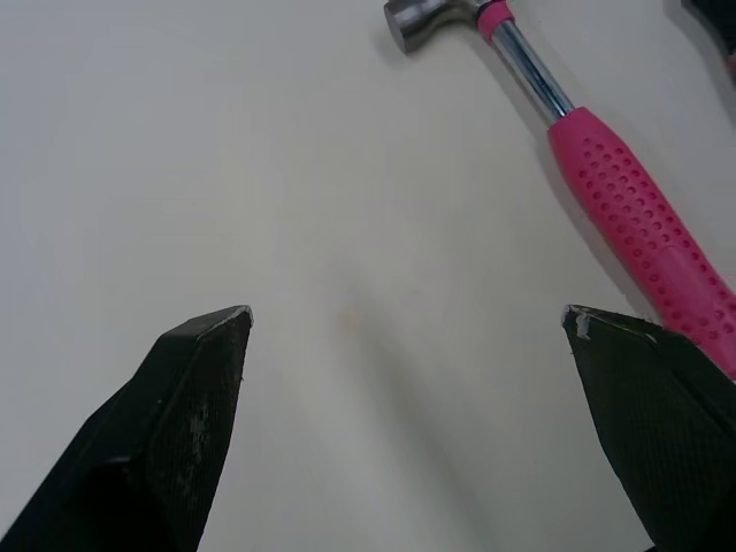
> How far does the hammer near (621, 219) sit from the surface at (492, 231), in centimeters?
About 4.2 cm.
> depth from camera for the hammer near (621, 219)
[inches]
About 5.9 in.
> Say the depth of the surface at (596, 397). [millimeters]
About 87 mm.
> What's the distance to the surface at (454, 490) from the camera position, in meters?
About 0.152 m.
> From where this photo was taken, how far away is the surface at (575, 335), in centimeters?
About 9.5 cm.
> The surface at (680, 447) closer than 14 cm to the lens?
Yep.
